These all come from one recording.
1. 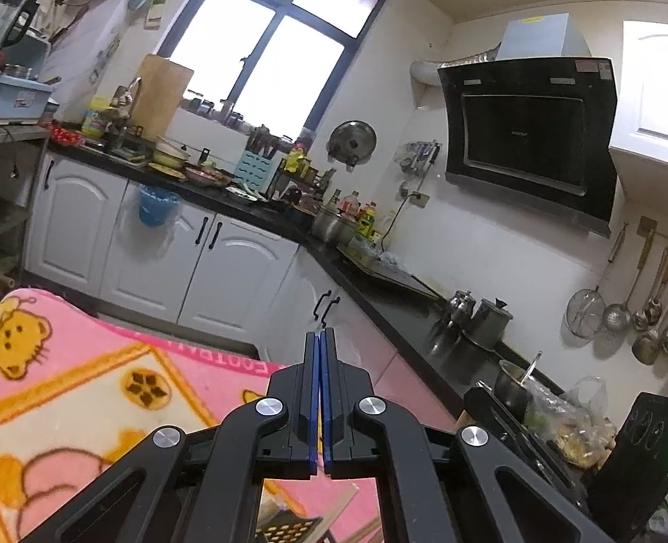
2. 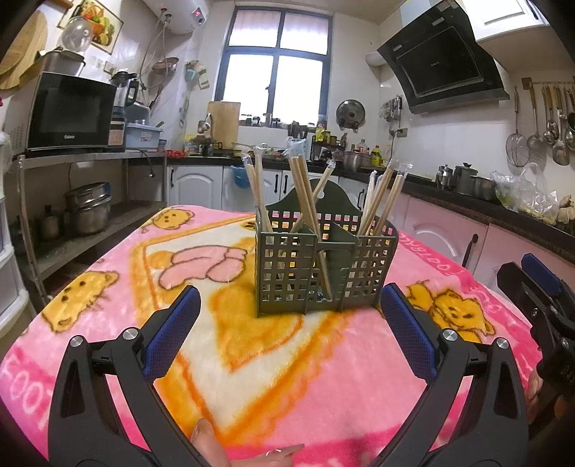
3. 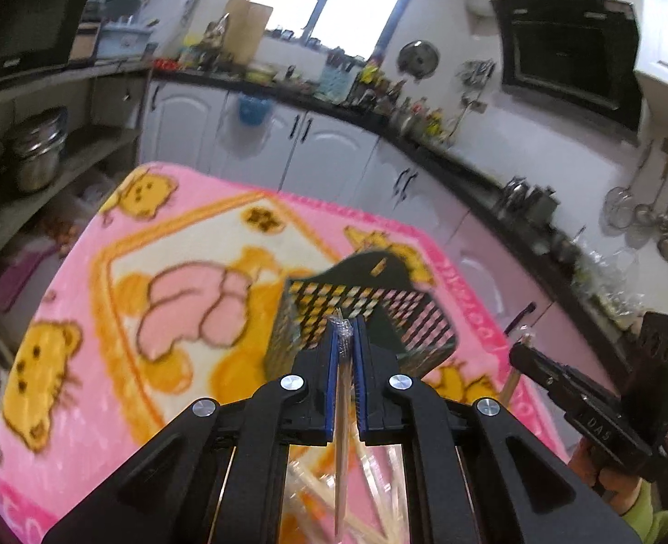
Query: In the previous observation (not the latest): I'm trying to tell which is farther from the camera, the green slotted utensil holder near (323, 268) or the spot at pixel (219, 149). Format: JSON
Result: {"value": "spot at pixel (219, 149)"}
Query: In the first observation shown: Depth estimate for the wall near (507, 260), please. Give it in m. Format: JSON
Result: {"value_m": 1.19}
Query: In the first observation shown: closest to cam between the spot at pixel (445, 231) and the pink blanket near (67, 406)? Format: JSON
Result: {"value": "pink blanket near (67, 406)"}
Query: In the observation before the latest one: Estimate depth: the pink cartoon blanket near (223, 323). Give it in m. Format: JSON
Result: {"value_m": 0.23}
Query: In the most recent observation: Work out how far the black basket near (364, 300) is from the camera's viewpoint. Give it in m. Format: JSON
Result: {"value_m": 0.29}
